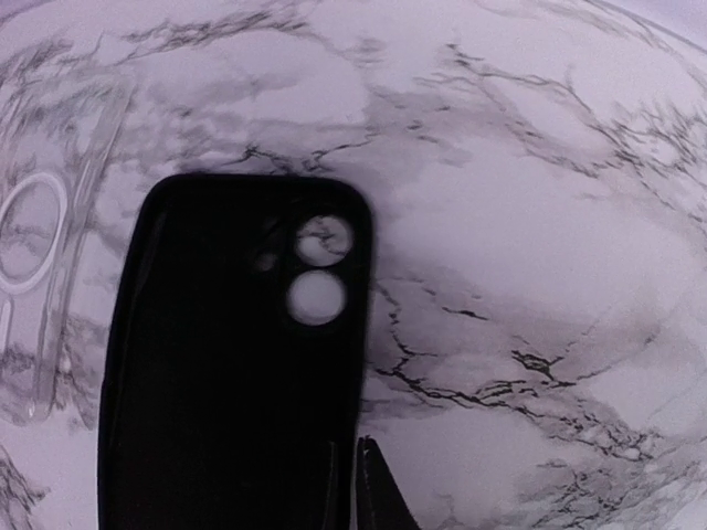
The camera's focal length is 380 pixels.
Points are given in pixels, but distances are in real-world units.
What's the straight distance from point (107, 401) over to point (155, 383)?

0.022 metres

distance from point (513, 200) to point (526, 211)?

0.006 metres

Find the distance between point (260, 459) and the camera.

0.099 metres

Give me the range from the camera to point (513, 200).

0.117 metres

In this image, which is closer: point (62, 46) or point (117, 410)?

point (117, 410)

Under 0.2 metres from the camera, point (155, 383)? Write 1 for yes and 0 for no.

1

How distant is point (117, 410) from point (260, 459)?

0.052 metres

